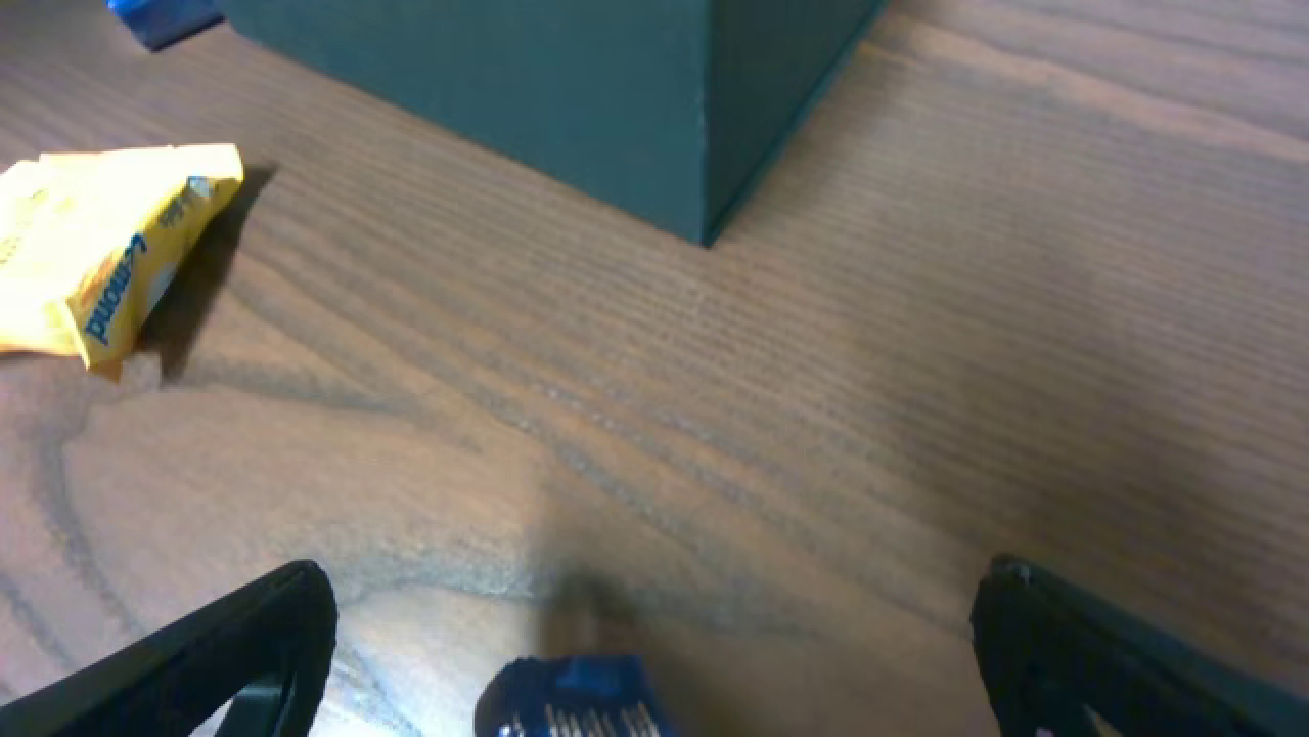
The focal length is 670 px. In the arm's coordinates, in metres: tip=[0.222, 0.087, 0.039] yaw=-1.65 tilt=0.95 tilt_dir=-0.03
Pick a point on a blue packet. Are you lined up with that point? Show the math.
Blue packet: at (583, 697)
Spot straight below the gripper: (664, 652)
Gap right in the image: about -0.014 m
Gap up in the image: about -0.009 m
Image right, in the arm's axes = (cos(yaw), sin(yaw)) = (cos(-1.65), sin(-1.65)) = (-0.079, -0.997)
Image up, in the arm's axes = (-sin(yaw), cos(yaw)) = (0.997, -0.079)
Move = gap right * image right + gap up * image up = -0.014 * (-0.079, -0.997) + (-0.009) * (0.997, -0.079) = (-0.008, 0.015) m
Goal = tip + move = (0.222, 0.087) + (-0.008, 0.015) = (0.214, 0.102) m
Length of the move = sqrt((-0.008)^2 + 0.015^2) = 0.017 m
Lined up (within 0.02 m)? 0.017 < 0.02, so yes
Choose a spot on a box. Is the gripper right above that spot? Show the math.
Box: at (643, 95)
Spot straight below the gripper: (664, 652)
Gap right in the image: about -0.002 m
Gap up in the image: about 0.112 m
Image right, in the arm's axes = (cos(yaw), sin(yaw)) = (cos(-1.65), sin(-1.65)) = (-0.079, -0.997)
Image up, in the arm's axes = (-sin(yaw), cos(yaw)) = (0.997, -0.079)
Move = gap right * image right + gap up * image up = -0.002 * (-0.079, -0.997) + 0.112 * (0.997, -0.079) = (0.112, -0.007) m
Goal = tip + move = (0.222, 0.087) + (0.112, -0.007) = (0.334, 0.080) m
Length of the move = sqrt(0.112^2 + (-0.007)^2) = 0.112 m
Lined up (within 0.02 m)? 0.112 >= 0.02, so no
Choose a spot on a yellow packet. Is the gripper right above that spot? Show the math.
Yellow packet: at (107, 213)
Spot straight below the gripper: (664, 652)
Gap right in the image: about -0.148 m
Gap up in the image: about 0.105 m
Image right, in the arm's axes = (cos(yaw), sin(yaw)) = (cos(-1.65), sin(-1.65)) = (-0.079, -0.997)
Image up, in the arm's axes = (-sin(yaw), cos(yaw)) = (0.997, -0.079)
Move = gap right * image right + gap up * image up = -0.148 * (-0.079, -0.997) + 0.105 * (0.997, -0.079) = (0.116, 0.139) m
Goal = tip + move = (0.222, 0.087) + (0.116, 0.139) = (0.338, 0.226) m
Length of the move = sqrt(0.116^2 + 0.139^2) = 0.181 m
Lined up (within 0.02 m)? 0.181 >= 0.02, so no
